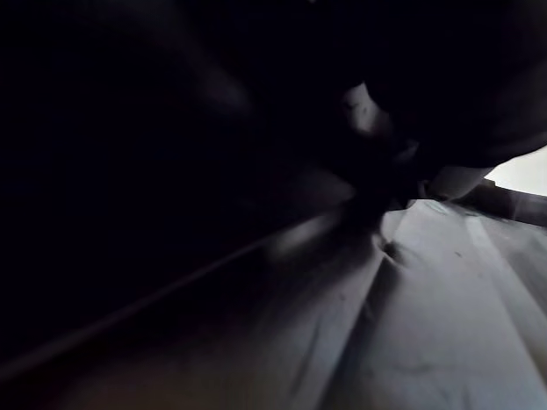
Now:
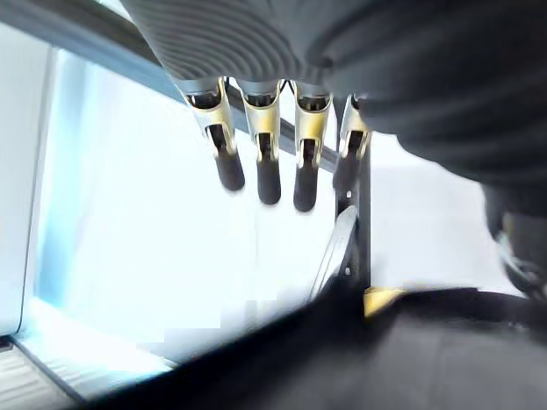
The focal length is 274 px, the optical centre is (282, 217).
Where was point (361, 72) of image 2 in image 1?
moved
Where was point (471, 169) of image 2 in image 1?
on the gripper
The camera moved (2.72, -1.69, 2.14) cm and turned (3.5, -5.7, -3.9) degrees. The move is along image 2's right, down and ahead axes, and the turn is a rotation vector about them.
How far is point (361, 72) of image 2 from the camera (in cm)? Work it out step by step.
In image 1: it moved, so can't triangulate
Depth by eye ≈ 6.8 cm
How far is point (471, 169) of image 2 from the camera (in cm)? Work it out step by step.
In image 1: it moves with the camera, so can't triangulate
Depth by eye ≈ 8.0 cm
